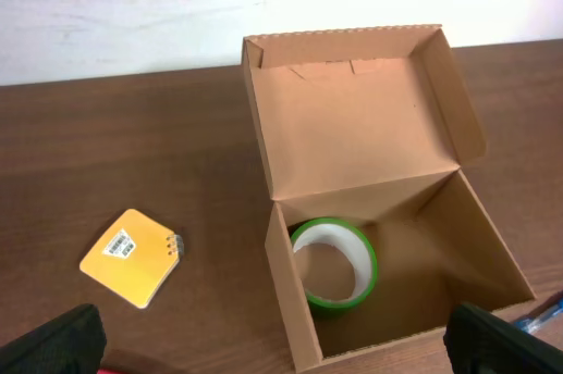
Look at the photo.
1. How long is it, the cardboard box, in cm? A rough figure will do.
31 centimeters
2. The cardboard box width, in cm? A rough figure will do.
20 centimeters
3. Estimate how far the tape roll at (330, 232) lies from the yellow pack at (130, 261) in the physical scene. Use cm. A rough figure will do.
21 centimeters
